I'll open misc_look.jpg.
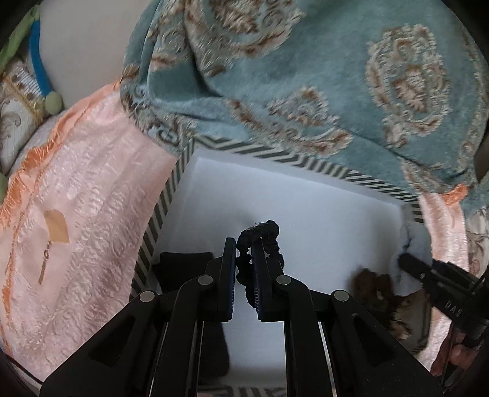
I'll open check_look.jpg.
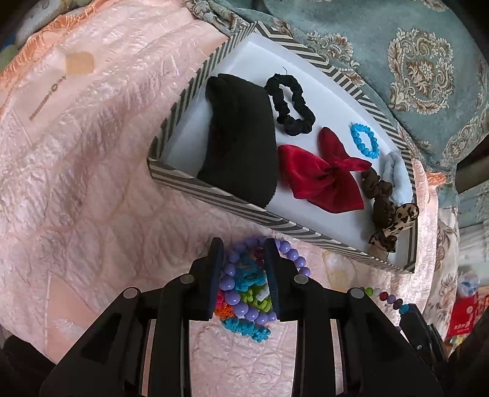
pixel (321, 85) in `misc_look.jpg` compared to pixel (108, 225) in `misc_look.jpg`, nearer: pixel (108, 225) in `misc_look.jpg`
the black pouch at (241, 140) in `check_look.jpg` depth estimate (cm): 11.3
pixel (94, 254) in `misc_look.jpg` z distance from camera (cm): 12.9
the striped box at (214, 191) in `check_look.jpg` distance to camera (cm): 9.3
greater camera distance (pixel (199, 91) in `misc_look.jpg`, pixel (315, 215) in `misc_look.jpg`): pixel (199, 91) in `misc_look.jpg`
